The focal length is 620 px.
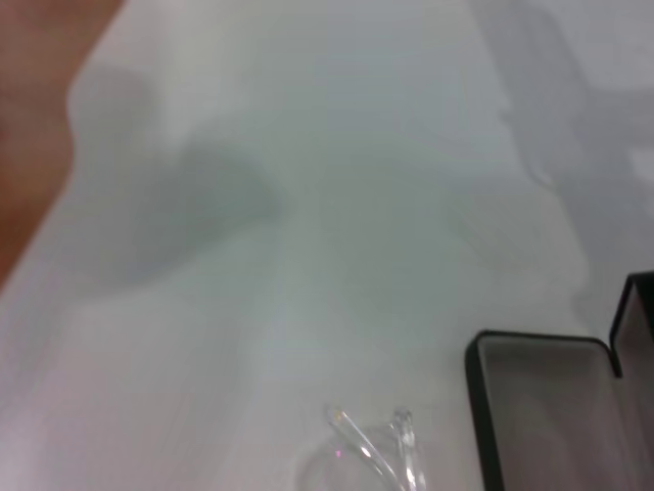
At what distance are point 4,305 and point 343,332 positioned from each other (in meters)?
0.141

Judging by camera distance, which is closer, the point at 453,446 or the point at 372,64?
the point at 453,446

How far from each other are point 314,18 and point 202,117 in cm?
11.6

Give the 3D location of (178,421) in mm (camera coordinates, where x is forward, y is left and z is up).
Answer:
(244, 61, -68)

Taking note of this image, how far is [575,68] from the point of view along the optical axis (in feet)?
1.445

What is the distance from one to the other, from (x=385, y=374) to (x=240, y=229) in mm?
97

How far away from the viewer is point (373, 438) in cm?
25.7

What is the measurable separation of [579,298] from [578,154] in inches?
4.27

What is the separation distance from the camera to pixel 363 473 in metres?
0.248

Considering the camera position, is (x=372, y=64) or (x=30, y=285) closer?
(x=30, y=285)

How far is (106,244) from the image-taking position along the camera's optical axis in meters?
0.277

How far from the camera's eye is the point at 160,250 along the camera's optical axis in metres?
0.281

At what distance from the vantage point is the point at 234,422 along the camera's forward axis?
248 millimetres

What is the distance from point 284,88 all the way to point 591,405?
23.1 cm

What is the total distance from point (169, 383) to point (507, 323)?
0.161m

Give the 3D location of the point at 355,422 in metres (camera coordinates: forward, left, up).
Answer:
(0.258, -0.009, -0.073)

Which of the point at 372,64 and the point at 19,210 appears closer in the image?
the point at 19,210

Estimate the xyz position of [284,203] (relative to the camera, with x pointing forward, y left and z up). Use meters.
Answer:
(0.312, 0.025, 0.022)

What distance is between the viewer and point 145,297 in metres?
0.268

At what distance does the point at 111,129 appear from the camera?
1.030 ft

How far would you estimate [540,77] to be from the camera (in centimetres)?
42.5
